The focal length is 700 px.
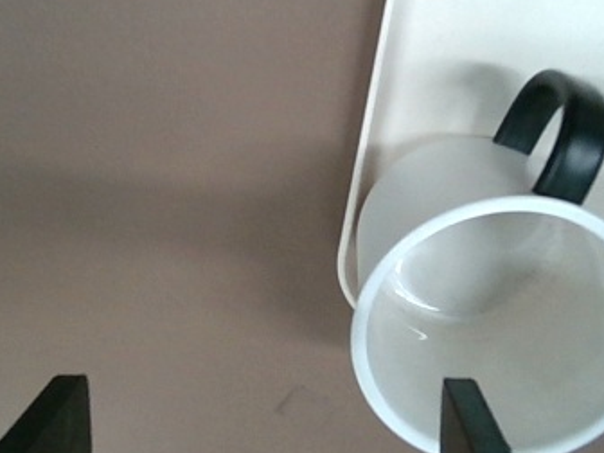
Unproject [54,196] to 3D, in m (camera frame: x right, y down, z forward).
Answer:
(-0.107, -0.013, 0.303)

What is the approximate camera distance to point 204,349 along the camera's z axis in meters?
0.329

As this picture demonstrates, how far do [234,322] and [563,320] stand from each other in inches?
5.57

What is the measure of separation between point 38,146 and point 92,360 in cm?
10.5

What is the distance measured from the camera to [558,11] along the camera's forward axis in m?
0.260

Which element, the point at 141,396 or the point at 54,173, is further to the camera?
the point at 141,396

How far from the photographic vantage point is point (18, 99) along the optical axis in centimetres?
28.6

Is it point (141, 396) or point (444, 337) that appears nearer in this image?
point (444, 337)

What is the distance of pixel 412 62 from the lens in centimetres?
26.9

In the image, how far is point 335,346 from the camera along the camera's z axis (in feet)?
1.068

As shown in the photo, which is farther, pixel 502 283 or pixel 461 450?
pixel 502 283

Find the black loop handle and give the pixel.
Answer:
(556, 130)

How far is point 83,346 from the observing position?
332mm

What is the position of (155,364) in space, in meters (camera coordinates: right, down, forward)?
(-0.069, 0.064, 0.334)

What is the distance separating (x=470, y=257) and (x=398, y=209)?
0.075 metres

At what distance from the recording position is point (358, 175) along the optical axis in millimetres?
280

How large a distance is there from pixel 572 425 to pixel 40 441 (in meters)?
0.174

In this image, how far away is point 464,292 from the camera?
305 mm
